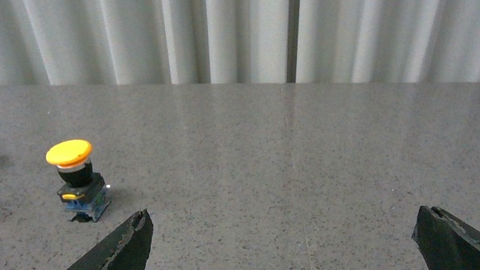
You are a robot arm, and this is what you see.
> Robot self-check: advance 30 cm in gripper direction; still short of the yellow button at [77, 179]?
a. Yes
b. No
b. No
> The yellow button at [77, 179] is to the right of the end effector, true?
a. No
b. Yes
a. No
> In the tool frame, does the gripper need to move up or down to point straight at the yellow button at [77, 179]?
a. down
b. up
a. down
